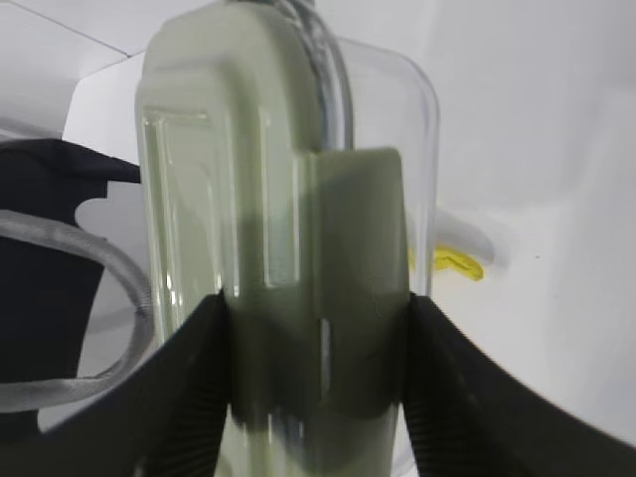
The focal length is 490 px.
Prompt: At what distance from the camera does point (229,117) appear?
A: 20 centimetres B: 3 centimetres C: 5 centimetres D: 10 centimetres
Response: D

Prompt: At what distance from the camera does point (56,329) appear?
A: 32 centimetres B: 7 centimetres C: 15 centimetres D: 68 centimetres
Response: A

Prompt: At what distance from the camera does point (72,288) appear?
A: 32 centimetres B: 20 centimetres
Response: A

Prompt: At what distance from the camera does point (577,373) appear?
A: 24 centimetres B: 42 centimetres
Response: A

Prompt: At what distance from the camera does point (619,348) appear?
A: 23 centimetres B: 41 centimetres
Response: A

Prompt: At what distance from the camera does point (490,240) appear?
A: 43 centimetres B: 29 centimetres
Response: B

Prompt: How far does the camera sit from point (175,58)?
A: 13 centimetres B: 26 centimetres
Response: A

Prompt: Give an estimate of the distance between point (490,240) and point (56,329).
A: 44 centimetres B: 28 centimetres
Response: B

